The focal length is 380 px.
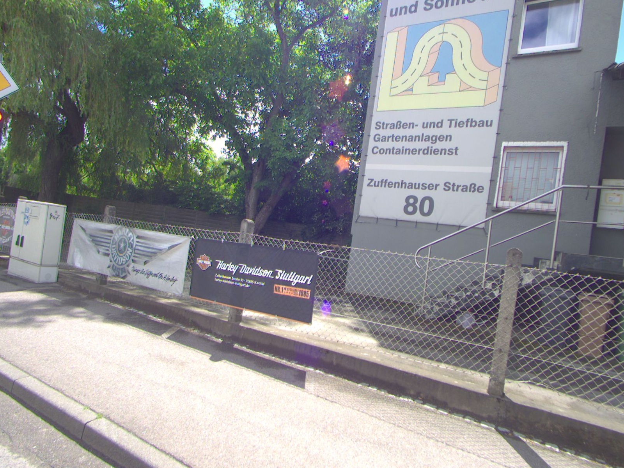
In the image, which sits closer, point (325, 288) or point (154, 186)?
point (325, 288)

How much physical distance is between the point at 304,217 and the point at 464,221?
1195 cm

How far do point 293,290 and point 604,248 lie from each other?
687 centimetres

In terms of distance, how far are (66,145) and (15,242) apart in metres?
12.8

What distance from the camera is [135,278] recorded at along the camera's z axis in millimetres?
5921

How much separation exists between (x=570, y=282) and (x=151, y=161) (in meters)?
19.4

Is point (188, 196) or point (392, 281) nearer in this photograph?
point (392, 281)

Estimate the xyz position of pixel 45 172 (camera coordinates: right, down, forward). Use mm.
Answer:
(-12820, -2806, 18836)

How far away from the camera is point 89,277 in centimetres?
786

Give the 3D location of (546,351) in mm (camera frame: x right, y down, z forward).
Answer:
(3608, 1740, 5821)

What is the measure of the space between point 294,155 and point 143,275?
28.2 ft

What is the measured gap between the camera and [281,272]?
15.0 ft

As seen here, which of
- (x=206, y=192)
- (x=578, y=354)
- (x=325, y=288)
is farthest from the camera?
(x=206, y=192)

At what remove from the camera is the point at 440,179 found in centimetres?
888

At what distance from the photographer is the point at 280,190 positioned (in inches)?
648

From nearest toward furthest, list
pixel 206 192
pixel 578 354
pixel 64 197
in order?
1. pixel 578 354
2. pixel 206 192
3. pixel 64 197

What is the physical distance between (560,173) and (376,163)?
4004mm

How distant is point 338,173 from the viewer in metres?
14.8

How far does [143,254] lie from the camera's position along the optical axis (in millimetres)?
5865

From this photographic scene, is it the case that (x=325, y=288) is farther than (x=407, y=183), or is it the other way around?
(x=407, y=183)

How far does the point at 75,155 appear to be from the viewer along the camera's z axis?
20.0 m

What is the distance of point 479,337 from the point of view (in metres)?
6.26

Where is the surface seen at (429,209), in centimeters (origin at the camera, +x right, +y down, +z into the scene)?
(274, -55, 896)
